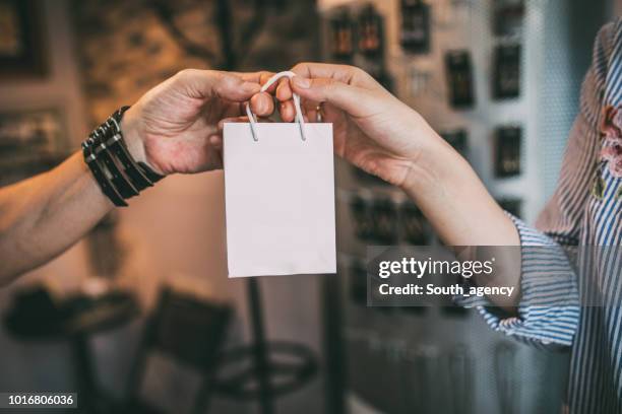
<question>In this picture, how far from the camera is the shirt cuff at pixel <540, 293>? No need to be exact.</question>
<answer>30 inches</answer>
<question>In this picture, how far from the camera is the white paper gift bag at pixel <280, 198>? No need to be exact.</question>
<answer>26 inches</answer>
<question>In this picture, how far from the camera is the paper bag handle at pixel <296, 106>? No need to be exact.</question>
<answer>26 inches</answer>
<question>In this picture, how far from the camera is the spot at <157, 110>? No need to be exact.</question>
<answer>28 inches</answer>
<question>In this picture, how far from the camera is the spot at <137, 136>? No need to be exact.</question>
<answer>29 inches</answer>
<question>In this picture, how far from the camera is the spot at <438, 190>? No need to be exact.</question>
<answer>29 inches</answer>
